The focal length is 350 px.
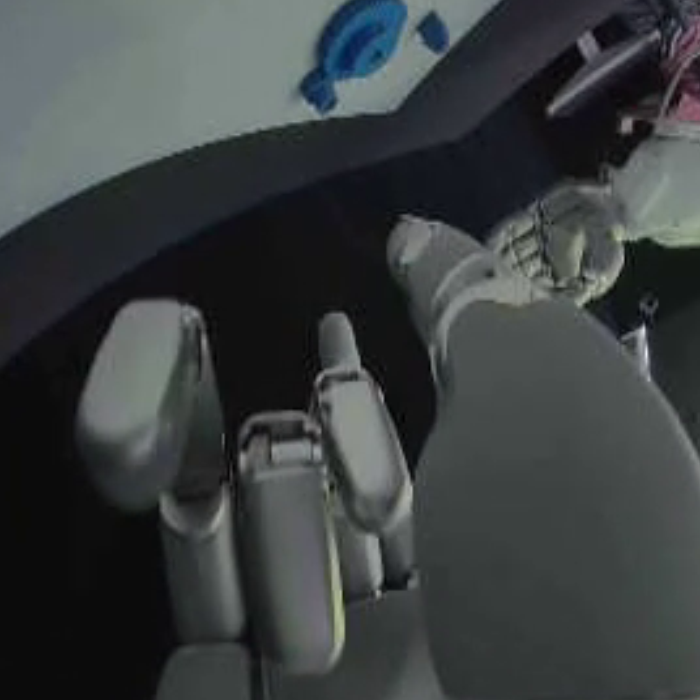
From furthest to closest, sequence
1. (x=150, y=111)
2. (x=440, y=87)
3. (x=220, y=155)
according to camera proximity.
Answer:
(x=440, y=87) > (x=220, y=155) > (x=150, y=111)

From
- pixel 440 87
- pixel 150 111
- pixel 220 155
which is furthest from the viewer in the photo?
pixel 440 87

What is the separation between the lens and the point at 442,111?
1.531 ft

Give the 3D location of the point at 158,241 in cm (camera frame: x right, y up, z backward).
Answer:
(-15.5, 6.9, -26.6)

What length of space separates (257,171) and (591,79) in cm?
151.5

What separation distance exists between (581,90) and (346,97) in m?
1.46

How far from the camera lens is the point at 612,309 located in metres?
2.27

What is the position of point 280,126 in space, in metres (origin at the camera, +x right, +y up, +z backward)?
(-0.057, 0.134, -0.255)

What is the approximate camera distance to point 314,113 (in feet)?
0.88

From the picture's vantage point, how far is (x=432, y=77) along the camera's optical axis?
0.33 meters

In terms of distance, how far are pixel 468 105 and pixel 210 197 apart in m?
0.45

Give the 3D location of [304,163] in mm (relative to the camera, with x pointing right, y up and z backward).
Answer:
(-50, 149, -345)

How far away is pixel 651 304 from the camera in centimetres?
208.8

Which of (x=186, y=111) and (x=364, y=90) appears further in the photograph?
(x=364, y=90)

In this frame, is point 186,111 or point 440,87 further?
point 440,87

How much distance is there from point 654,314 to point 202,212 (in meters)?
3.07

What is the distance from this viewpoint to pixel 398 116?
38.8 cm

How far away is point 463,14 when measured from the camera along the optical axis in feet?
0.80

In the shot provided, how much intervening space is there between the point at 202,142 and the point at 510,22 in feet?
1.06

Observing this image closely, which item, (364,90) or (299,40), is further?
(364,90)

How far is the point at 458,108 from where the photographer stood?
1.639 ft

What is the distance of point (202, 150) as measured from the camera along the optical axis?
0.696 ft

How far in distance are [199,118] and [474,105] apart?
507 millimetres
